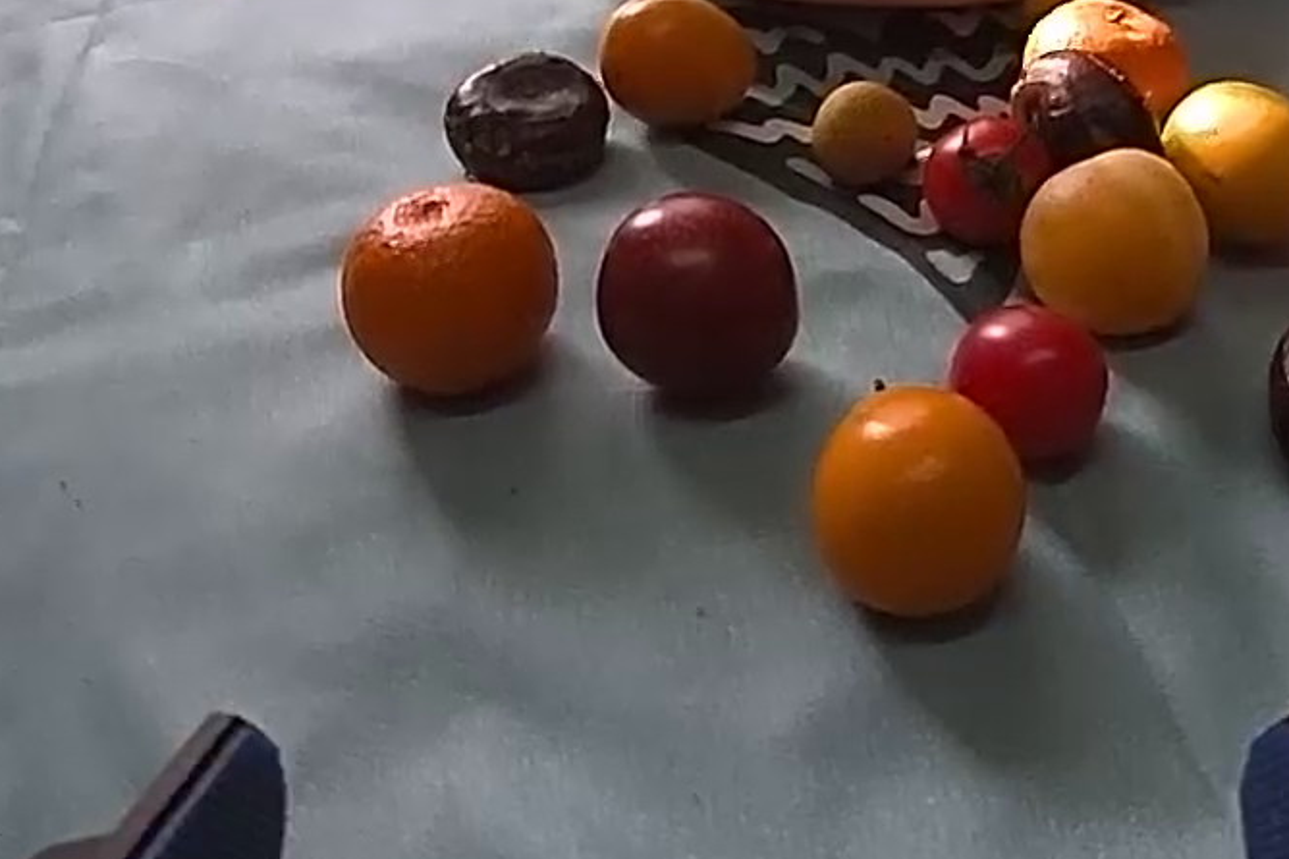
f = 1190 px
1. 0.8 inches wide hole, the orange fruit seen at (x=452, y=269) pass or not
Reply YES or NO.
NO
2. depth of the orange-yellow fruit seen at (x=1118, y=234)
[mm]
~227 millimeters
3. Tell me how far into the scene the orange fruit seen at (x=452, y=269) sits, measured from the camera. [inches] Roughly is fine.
~9 inches
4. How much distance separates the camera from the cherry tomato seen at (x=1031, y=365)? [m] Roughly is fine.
~0.21 meters
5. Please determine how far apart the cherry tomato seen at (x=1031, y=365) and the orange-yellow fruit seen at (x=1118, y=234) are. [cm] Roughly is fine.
~4 centimeters
